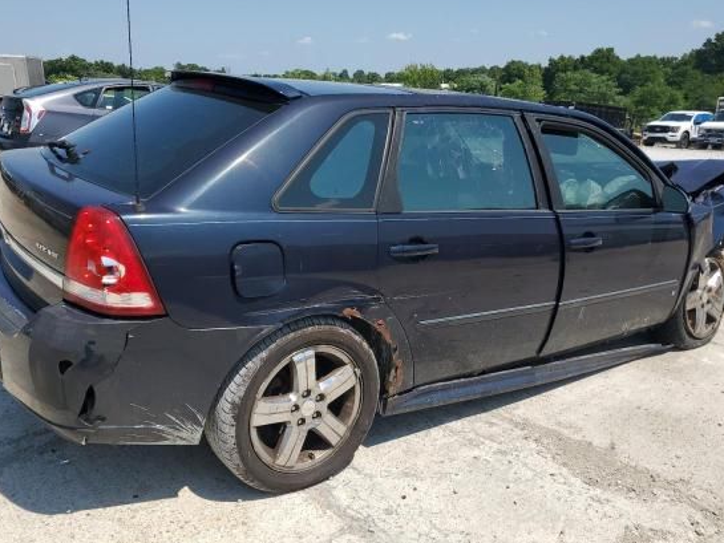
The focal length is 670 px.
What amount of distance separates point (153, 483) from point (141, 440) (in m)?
0.45

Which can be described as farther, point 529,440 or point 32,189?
point 529,440

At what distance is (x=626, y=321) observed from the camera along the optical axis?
3987mm

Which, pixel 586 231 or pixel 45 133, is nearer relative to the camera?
pixel 586 231

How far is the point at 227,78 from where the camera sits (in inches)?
116

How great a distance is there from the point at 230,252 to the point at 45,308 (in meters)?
0.69

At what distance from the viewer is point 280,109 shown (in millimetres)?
2676

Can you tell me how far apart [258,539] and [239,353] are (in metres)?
0.69

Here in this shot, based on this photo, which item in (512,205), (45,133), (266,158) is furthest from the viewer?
(45,133)

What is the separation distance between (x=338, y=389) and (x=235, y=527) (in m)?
0.66

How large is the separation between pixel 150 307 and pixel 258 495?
3.14ft

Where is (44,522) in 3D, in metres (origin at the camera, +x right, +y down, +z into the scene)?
(-1.18, 0.93, 2.48)

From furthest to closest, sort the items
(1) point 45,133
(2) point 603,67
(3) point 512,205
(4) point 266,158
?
1. (2) point 603,67
2. (1) point 45,133
3. (3) point 512,205
4. (4) point 266,158

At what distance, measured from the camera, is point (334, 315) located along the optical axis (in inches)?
105

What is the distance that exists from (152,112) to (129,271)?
3.74 feet

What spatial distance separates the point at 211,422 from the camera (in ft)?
8.25

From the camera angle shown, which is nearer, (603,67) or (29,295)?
(29,295)

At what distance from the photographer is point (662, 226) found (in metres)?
3.97

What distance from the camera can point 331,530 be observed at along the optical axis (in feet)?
8.37

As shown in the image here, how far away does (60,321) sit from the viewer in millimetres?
2279

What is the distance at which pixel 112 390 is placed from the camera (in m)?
2.27

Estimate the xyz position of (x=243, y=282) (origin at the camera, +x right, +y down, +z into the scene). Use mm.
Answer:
(-425, 38, 2411)

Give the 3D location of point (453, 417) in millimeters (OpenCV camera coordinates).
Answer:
(481, 767, 3525)
